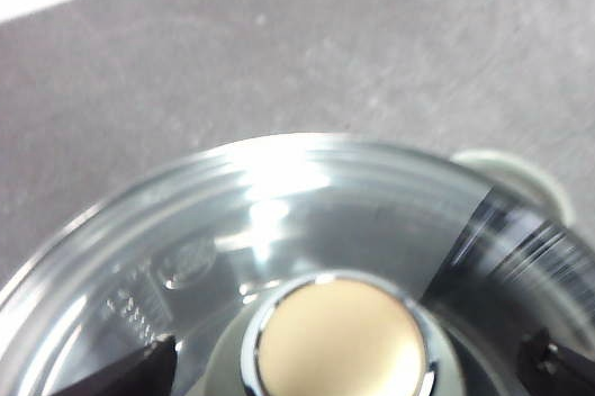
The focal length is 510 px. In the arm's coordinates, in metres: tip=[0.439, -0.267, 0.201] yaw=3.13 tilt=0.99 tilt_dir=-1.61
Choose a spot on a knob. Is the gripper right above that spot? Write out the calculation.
Knob: at (340, 362)
Where the gripper would land: (349, 350)
Gap right in the image: about -0.002 m
Gap up in the image: about -0.007 m
Image right, in the arm's axes = (cos(yaw), sin(yaw)) = (cos(3.13), sin(3.13)) = (-1.000, 0.012)
Image up, in the arm's axes = (-sin(yaw), cos(yaw)) = (-0.012, -1.000)
Move = gap right * image right + gap up * image up = -0.002 * (-1.000, 0.012) + (-0.007) * (-0.012, -1.000) = (0.002, 0.007) m
New position = tip + move = (0.439, -0.267) + (0.002, 0.007) = (0.441, -0.260) m
Distance to move = sqrt(0.002^2 + 0.007^2) = 0.007 m
Lined up (within 0.02 m)? 0.007 < 0.02, so yes
